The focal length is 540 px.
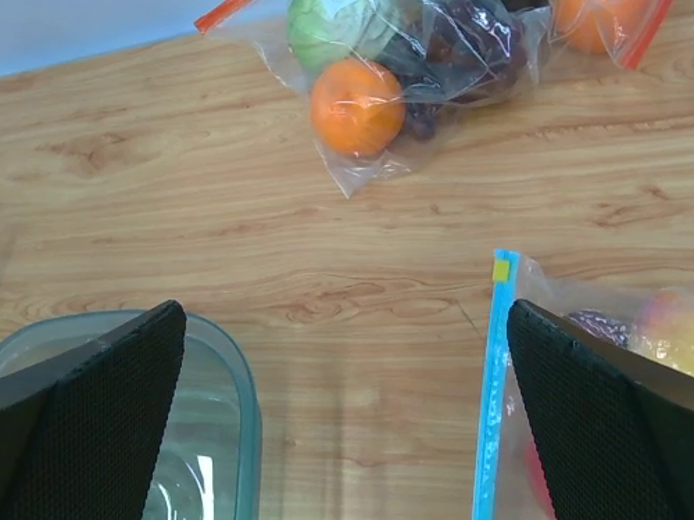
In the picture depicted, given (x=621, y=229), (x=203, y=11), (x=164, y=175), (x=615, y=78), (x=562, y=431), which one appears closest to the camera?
(x=562, y=431)

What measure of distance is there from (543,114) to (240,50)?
12.96 inches

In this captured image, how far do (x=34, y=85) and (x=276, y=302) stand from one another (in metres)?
0.481

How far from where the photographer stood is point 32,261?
1.800 feet

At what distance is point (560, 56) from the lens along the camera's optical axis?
1.426 feet

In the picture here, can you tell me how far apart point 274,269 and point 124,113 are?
0.290 meters

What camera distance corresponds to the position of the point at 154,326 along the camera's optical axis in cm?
12.8

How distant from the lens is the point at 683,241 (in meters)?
0.366

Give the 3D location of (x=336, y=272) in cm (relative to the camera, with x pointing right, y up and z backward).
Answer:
(-0.8, -1.0, -43.8)

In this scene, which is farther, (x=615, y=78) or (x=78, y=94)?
(x=78, y=94)

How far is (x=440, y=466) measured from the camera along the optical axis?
36.0cm

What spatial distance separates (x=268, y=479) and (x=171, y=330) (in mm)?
287

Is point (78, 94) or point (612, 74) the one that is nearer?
point (612, 74)

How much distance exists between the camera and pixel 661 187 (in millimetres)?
384

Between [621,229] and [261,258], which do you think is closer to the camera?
[621,229]

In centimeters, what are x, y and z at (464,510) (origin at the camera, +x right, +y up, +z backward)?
(7.5, -16.0, -34.5)

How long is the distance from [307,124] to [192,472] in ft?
1.038

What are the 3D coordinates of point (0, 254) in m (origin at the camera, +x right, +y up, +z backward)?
(-0.368, 0.006, -0.567)

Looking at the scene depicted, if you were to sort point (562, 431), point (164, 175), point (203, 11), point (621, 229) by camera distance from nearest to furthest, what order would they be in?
point (562, 431), point (621, 229), point (164, 175), point (203, 11)

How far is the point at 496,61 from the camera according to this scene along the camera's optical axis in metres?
0.380

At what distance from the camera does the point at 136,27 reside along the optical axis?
629mm

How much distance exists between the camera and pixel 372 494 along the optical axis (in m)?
0.366

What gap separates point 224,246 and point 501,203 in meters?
0.242
